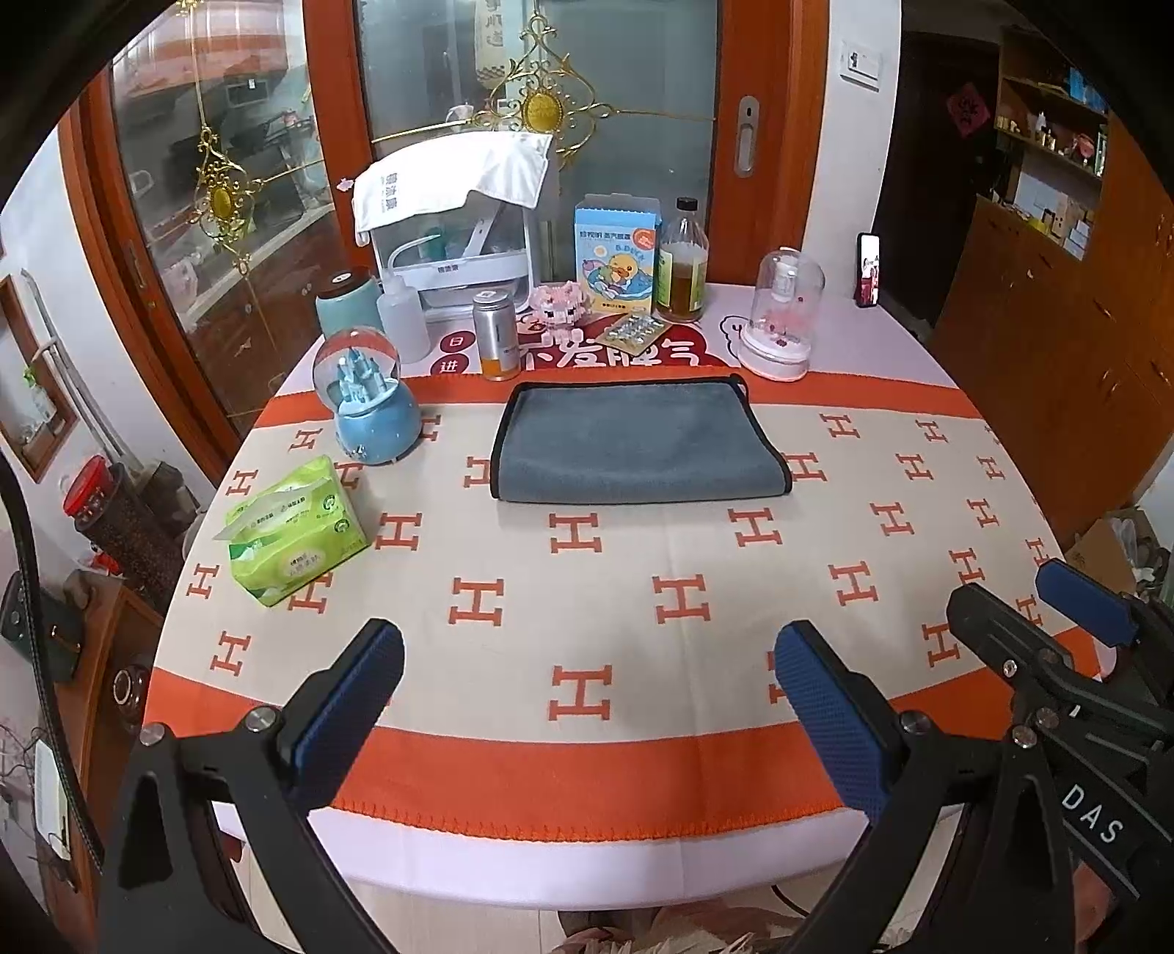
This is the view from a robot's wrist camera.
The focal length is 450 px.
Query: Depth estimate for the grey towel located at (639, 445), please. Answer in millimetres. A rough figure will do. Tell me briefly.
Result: Around 471 millimetres.
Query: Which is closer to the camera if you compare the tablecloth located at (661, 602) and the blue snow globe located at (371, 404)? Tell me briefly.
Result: Closer: the tablecloth
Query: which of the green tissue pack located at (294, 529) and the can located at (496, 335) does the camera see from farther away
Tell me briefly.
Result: The can lies farther out.
